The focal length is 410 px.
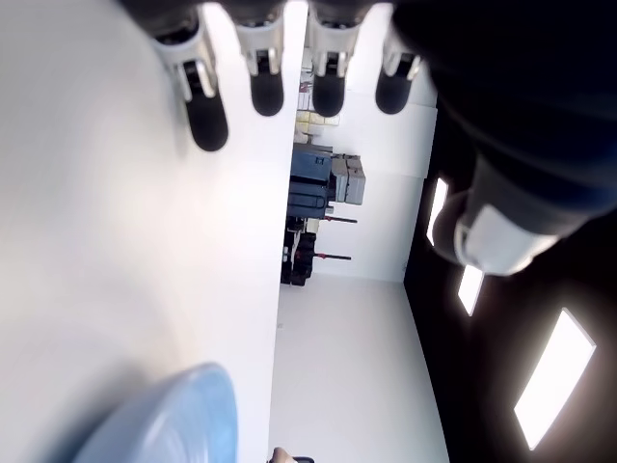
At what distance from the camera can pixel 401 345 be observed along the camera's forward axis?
458.7 cm

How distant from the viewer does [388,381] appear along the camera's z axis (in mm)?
4064

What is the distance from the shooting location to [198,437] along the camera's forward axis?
160mm

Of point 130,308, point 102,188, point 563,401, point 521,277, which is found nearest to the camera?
point 102,188

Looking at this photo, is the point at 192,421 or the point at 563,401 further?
the point at 563,401

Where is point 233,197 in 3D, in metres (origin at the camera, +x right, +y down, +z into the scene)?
(-0.048, -0.028, 0.257)

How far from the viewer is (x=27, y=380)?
63mm

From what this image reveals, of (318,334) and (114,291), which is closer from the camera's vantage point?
(114,291)

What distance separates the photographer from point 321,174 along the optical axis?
4022 millimetres

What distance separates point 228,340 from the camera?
0.302m

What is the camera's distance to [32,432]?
0.201 ft

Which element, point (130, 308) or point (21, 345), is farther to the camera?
point (130, 308)

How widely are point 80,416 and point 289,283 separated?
201.48 inches

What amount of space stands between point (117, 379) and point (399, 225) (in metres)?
5.275

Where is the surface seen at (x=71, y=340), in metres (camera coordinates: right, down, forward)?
(-0.058, 0.024, 0.082)

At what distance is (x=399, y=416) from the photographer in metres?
3.683

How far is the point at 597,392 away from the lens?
2052 mm

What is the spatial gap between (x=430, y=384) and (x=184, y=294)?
446.5cm

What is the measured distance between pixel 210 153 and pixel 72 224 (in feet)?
0.374

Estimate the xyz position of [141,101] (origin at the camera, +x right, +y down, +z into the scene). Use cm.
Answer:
(-4.8, -4.0, 10.4)

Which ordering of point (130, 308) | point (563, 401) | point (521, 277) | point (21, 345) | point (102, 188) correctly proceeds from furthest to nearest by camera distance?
point (521, 277)
point (563, 401)
point (130, 308)
point (102, 188)
point (21, 345)

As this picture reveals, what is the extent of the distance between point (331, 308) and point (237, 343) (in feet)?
15.118

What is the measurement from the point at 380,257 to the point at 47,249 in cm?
554.8
